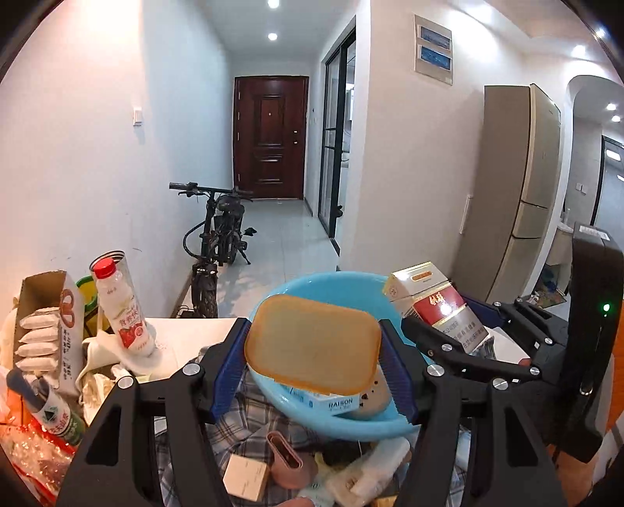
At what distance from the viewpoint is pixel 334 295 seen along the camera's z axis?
41.6 centimetres

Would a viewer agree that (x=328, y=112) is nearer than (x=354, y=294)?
No

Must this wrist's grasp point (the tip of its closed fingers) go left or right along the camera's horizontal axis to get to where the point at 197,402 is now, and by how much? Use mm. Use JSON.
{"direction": "left", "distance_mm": 36}

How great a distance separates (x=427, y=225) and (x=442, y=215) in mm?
151

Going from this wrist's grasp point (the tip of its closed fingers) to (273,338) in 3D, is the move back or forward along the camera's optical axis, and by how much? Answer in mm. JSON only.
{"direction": "back", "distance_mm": 29}

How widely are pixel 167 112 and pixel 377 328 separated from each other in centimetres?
169.2

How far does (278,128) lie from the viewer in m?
3.39

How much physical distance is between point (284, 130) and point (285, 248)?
2198 mm

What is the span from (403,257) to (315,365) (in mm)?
1748

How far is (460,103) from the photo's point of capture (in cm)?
116.3

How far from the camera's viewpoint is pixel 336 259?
89.22 inches

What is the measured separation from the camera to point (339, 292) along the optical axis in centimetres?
41.7

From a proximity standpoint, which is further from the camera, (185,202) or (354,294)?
(185,202)

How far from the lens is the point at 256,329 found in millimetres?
104

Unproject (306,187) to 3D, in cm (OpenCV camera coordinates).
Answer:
(-6.8, -119.4, 377.9)

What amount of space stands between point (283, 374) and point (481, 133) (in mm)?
2017

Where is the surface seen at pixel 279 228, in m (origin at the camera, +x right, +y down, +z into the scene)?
(-0.389, -0.391, 2.897)

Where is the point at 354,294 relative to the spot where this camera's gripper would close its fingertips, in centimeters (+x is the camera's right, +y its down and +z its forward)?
(7.7, 2.6, 28.8)

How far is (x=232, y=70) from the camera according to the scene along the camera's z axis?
2.60m

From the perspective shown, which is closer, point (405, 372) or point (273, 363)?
point (405, 372)

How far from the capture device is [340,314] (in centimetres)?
10.7

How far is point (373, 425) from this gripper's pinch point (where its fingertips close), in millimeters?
130

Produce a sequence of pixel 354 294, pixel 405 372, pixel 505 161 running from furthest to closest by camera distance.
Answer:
1. pixel 505 161
2. pixel 354 294
3. pixel 405 372

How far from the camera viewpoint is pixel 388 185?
1.42 metres

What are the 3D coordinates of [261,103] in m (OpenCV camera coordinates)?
(-0.777, -2.485, 3.152)

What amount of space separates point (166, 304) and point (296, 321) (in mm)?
1548

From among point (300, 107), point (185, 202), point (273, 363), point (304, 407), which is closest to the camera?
point (273, 363)
